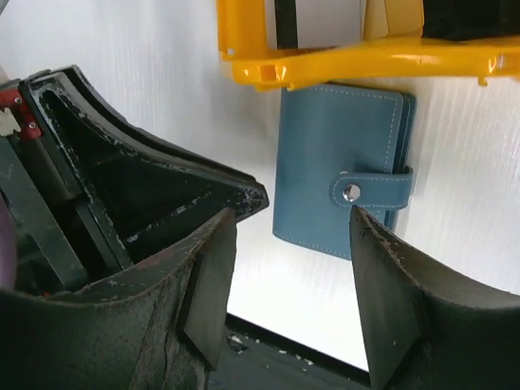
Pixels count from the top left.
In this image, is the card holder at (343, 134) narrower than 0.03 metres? No
